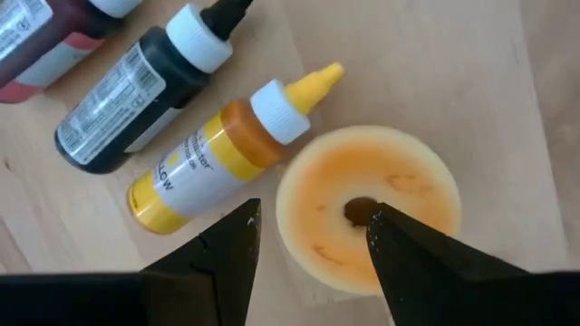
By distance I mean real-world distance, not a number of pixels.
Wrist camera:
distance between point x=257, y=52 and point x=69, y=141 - 10 cm
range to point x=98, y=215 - 19 cm
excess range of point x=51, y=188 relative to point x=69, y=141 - 5 cm
